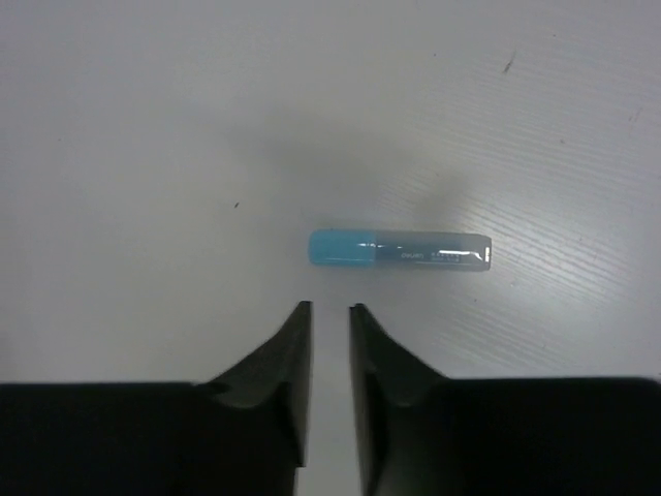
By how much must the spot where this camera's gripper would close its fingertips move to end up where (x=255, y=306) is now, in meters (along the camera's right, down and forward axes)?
(-0.058, 0.018, 0.153)

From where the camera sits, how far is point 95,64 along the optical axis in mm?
318

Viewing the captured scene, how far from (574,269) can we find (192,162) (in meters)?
0.27

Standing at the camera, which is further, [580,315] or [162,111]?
[162,111]

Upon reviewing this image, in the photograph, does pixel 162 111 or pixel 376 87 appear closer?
pixel 376 87

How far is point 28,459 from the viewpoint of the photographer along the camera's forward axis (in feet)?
0.10

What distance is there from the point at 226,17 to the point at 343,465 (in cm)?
33.6

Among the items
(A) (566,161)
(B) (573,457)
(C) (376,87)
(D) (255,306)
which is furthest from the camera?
(D) (255,306)

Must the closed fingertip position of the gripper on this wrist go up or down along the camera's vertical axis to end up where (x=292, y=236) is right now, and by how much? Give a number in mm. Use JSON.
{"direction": "up", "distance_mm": 34}

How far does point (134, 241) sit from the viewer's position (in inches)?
12.68

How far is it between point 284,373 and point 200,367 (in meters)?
0.26

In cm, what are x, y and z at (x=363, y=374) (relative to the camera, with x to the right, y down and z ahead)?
(0.5, 2.7, 8.9)

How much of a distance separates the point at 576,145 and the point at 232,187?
0.751ft

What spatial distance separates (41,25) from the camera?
327 millimetres

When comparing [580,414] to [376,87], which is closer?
[580,414]

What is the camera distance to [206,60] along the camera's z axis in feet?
0.97

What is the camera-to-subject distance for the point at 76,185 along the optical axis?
33.1 cm

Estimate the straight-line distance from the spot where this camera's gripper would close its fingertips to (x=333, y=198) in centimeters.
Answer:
14.5

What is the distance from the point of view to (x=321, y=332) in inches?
11.46

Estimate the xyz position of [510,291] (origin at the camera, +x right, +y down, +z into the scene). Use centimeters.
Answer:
(11.0, 2.5, 25.9)

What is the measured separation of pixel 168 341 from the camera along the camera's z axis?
322 mm

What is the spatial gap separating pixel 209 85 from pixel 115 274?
16.9 cm

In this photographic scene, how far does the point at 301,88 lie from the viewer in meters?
0.28

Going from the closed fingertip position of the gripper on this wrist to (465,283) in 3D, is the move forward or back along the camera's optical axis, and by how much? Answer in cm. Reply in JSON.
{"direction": "forward", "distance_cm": 11.6}

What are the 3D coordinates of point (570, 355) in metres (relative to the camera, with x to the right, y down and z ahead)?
(0.147, 0.065, 0.254)

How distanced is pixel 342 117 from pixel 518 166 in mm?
119

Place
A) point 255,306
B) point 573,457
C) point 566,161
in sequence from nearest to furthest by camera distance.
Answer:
point 573,457, point 566,161, point 255,306
